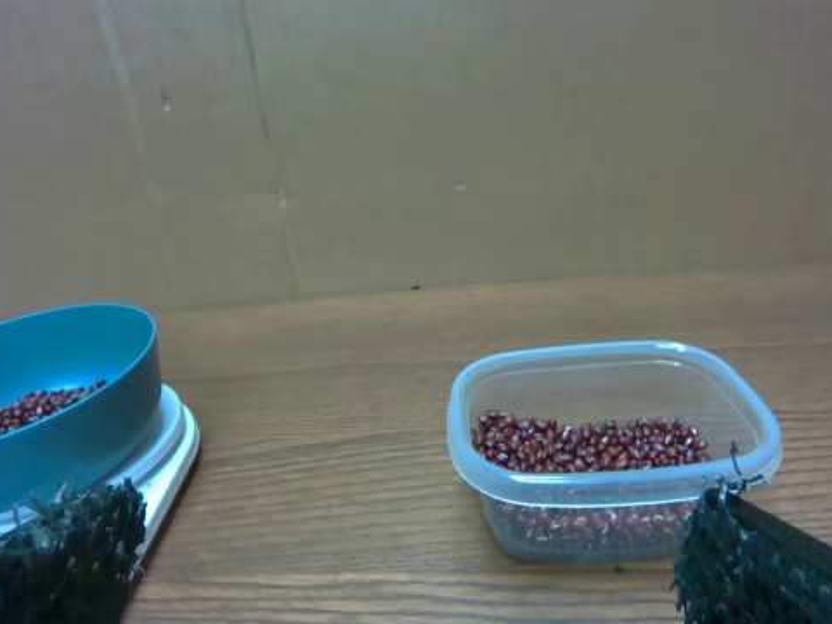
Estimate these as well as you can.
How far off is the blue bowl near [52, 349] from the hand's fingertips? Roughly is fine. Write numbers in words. Forty-one centimetres
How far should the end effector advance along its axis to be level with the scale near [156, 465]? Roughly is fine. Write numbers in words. Twenty-one centimetres
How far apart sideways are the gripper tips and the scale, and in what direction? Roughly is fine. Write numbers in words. Left seventeen centimetres
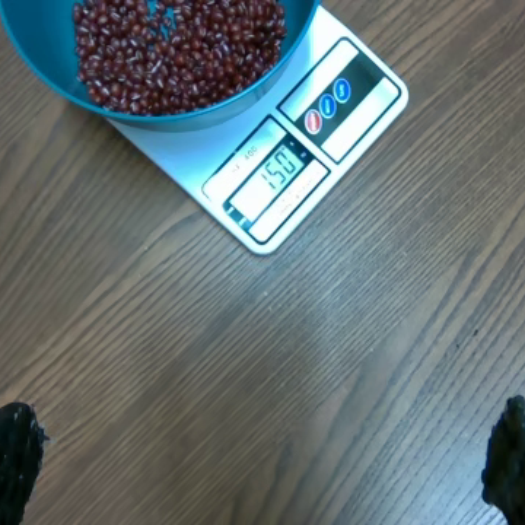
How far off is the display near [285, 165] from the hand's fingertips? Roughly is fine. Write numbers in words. Twenty-four centimetres
